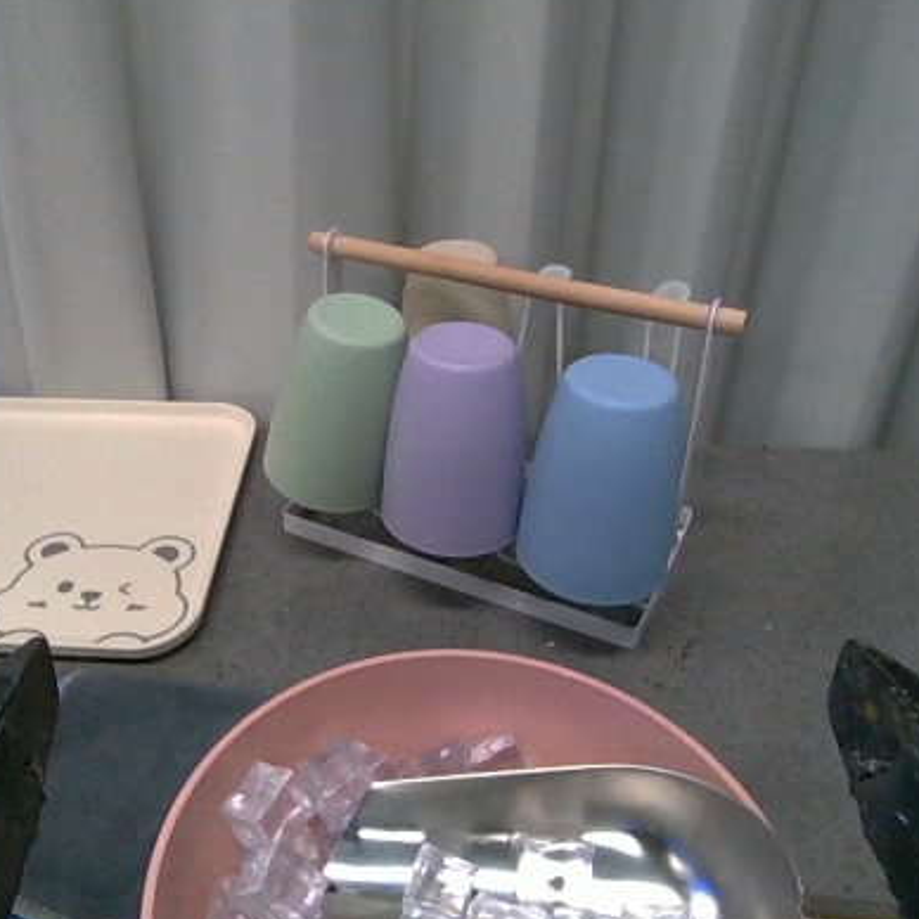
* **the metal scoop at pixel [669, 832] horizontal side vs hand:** Right.
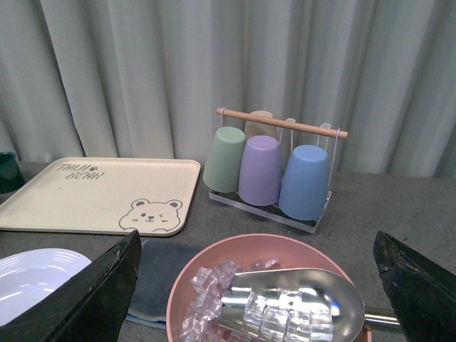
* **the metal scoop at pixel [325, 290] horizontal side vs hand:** Right.
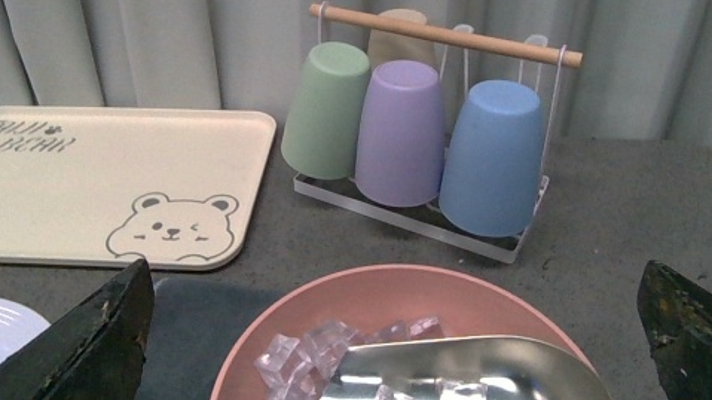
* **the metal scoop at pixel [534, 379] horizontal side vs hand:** Right.
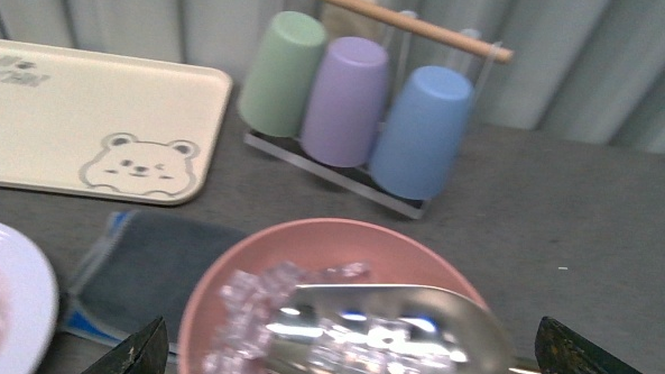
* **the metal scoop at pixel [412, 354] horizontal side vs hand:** Right.
